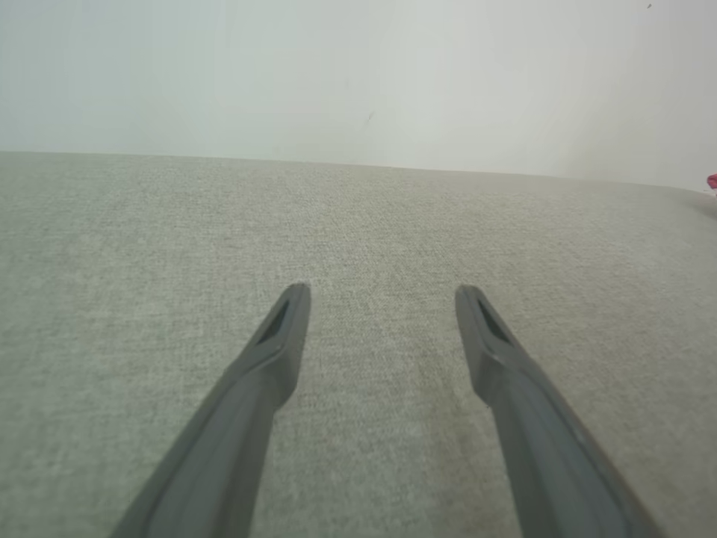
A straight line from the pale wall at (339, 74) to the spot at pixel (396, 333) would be 16.2in long.
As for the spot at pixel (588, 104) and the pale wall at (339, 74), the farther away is the spot at pixel (588, 104).
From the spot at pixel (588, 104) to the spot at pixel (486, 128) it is 7.1in.
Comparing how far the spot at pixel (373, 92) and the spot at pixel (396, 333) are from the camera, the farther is the spot at pixel (373, 92).
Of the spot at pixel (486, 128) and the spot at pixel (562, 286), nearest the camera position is the spot at pixel (562, 286).
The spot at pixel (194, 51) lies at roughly 15.2in from the camera.
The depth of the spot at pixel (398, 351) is 4.3in.
